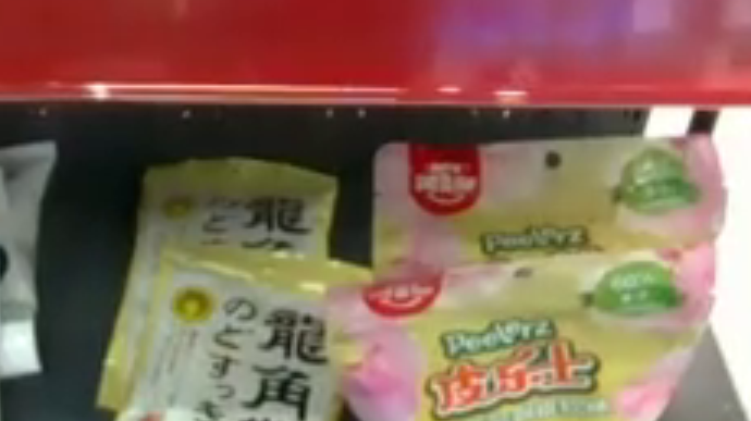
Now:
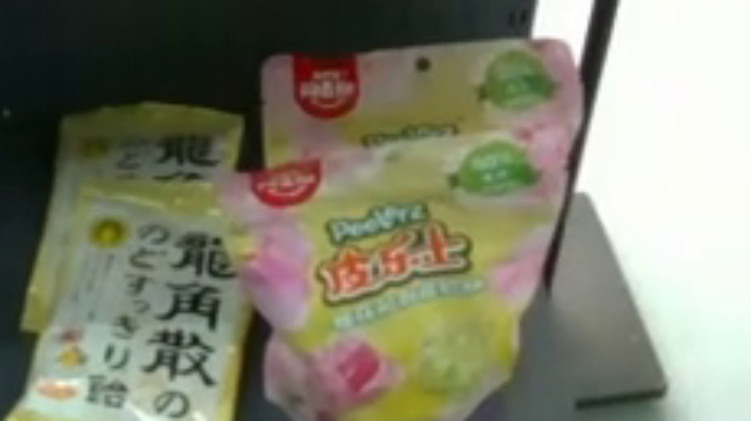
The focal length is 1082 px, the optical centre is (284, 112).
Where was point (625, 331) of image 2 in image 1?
[717, 399]
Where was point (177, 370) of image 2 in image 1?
out of view
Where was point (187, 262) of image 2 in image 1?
[276, 343]
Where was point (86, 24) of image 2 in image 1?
hidden
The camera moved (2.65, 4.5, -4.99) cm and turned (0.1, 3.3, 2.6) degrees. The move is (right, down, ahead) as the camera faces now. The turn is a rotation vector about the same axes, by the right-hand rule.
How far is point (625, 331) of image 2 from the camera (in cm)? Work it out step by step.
Match in image 1: (717, 399)
Lens distortion: small
Corrected for the turn = (717, 399) rotated by (-0.1, -3.3, -2.6) degrees = (659, 377)
Disparity in y = 377 - 331 = 46 px
Pixels from centre = 377 - 112 = 265 px
Depth = (focal length * move down - pixels from centre * move ahead) / disparity = (1082 * 4.5 - 265 * (-4.99)) / 46 = (4869 - (-1322.35)) / 46 = 6191.35 / 46 = 134.6 cm
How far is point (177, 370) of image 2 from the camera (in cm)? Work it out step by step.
Match in image 1: out of view, so can't triangulate
Depth ~ 65.2 cm
